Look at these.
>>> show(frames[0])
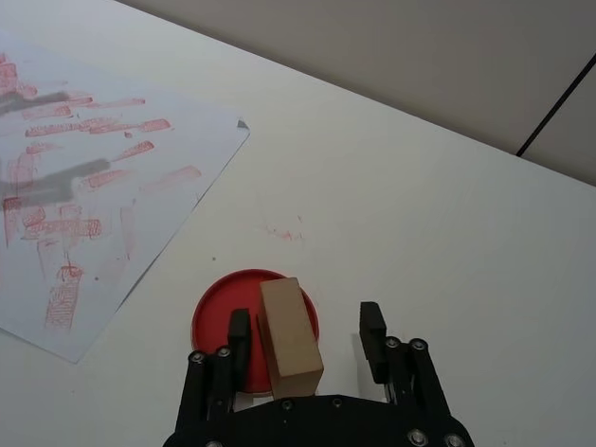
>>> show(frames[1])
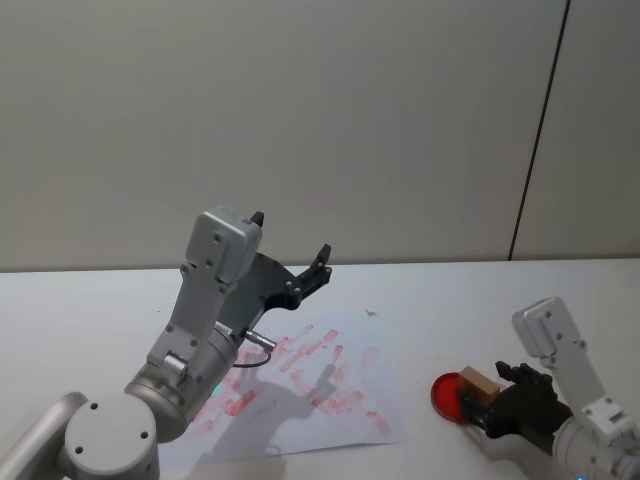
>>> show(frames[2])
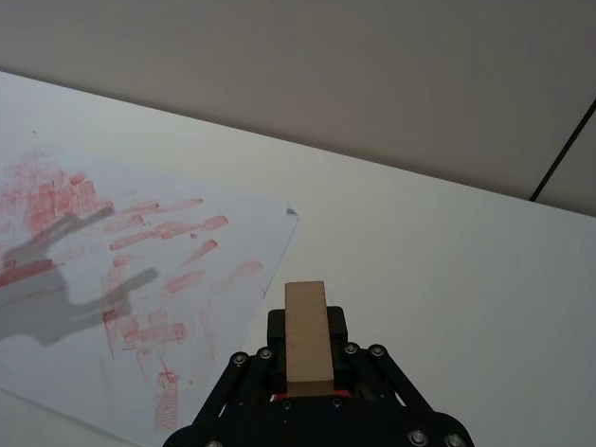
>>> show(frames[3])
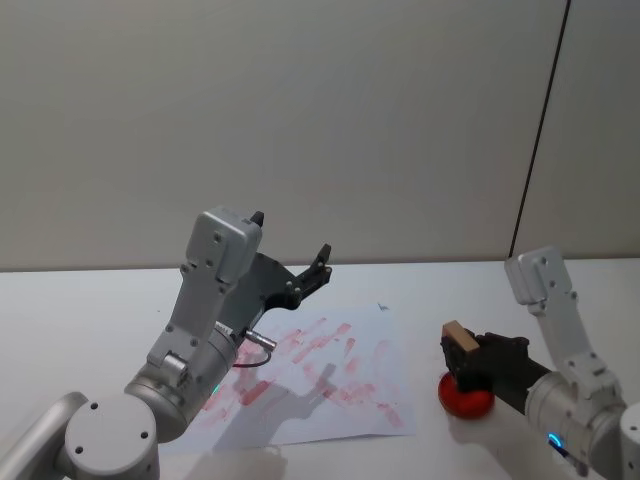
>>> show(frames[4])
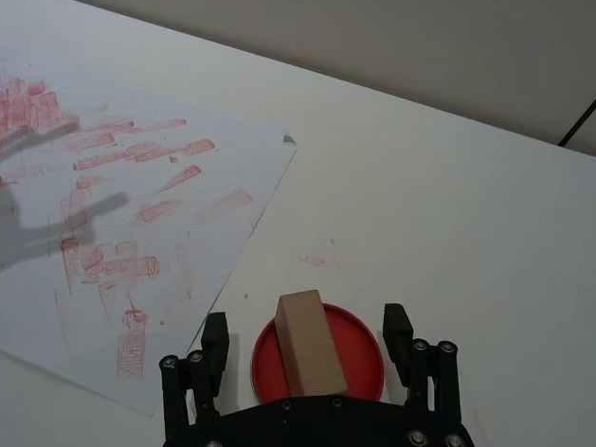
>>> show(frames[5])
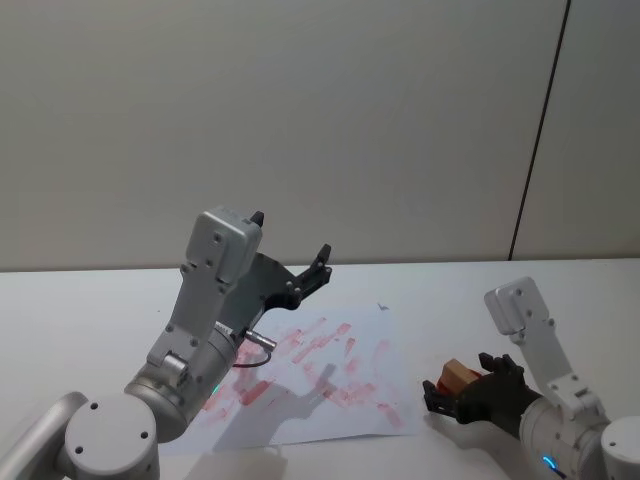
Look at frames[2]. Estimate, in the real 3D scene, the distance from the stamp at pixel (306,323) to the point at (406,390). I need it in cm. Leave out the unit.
4.4
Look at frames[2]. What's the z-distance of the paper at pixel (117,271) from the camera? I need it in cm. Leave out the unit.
28.9
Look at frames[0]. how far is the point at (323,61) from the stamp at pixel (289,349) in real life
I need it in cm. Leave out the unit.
29.9
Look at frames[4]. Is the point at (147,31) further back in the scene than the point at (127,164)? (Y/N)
Y
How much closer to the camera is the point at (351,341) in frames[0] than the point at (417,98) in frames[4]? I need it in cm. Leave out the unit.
12.6
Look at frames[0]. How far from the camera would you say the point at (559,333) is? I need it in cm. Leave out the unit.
23.6
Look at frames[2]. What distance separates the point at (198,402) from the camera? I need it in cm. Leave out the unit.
23.0
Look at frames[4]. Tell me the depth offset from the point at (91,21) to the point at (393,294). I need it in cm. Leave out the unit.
-14.0
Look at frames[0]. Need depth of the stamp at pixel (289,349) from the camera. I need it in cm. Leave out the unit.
14.9
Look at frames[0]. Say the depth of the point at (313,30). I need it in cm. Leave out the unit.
34.6
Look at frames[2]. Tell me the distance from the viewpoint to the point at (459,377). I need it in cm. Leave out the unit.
24.4
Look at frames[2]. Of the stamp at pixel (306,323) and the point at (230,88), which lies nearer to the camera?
stamp at pixel (306,323)
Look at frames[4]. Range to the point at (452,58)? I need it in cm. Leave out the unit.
30.3
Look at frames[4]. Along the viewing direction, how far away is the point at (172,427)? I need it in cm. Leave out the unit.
12.4
